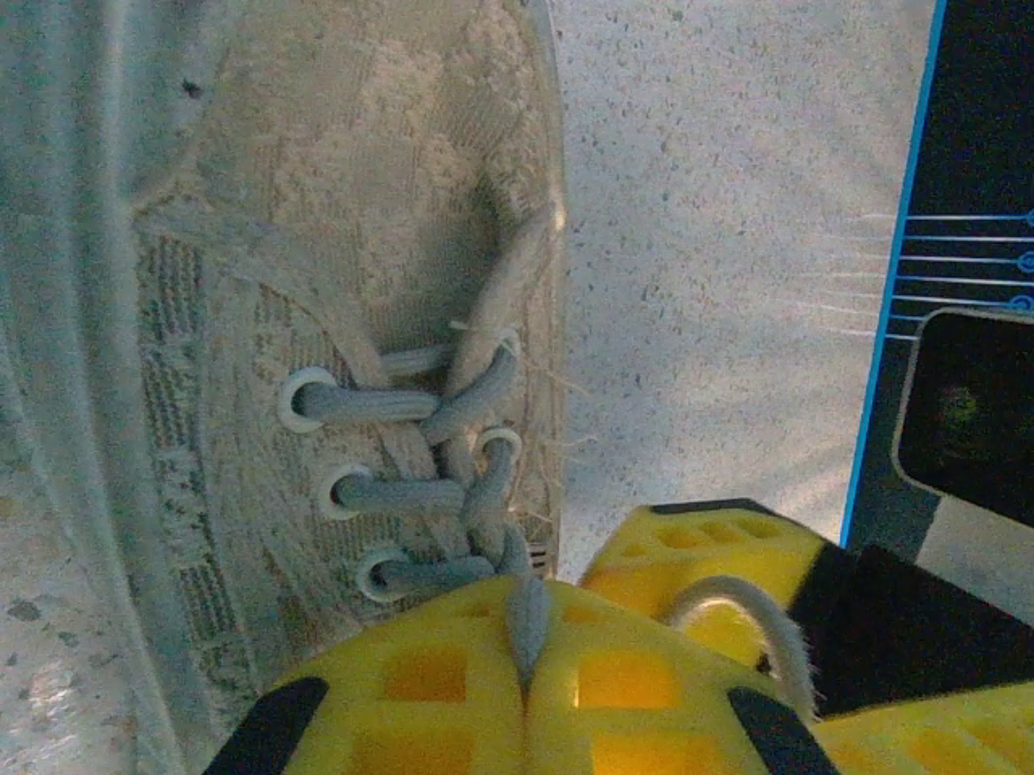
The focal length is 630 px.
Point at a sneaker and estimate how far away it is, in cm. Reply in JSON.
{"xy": [293, 388], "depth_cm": 7.9}
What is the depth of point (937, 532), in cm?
15.3
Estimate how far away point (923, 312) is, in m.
0.579
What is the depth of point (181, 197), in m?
0.067
